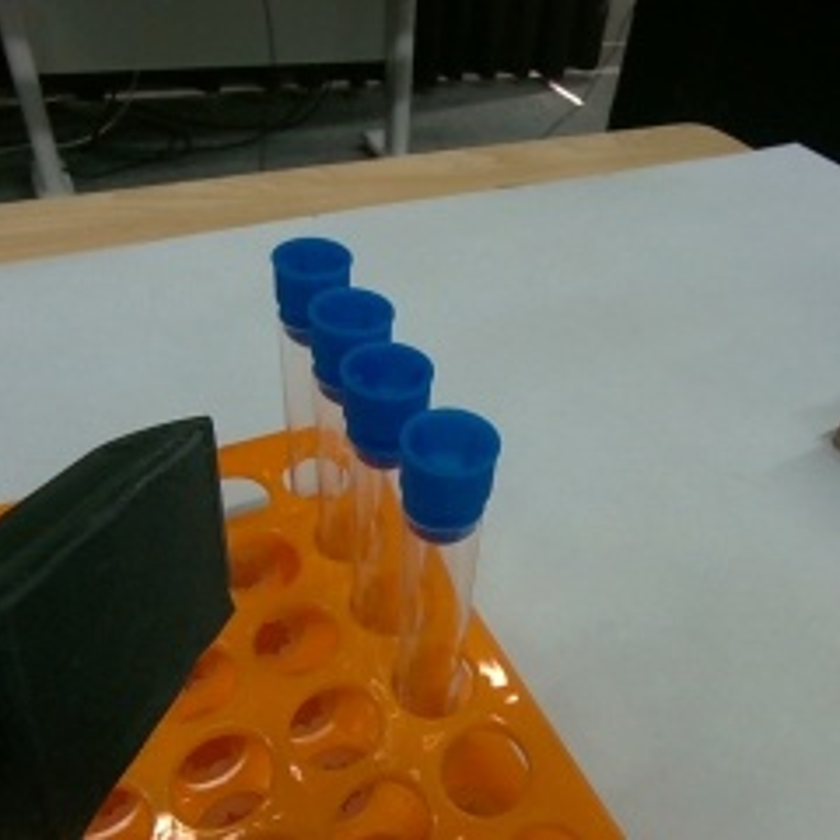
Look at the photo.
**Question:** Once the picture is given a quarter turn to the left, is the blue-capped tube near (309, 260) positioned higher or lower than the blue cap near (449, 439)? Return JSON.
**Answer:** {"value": "lower"}

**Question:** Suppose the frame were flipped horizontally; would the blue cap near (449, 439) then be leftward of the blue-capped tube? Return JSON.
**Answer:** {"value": "yes"}

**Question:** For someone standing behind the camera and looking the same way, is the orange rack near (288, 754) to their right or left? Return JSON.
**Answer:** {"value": "left"}

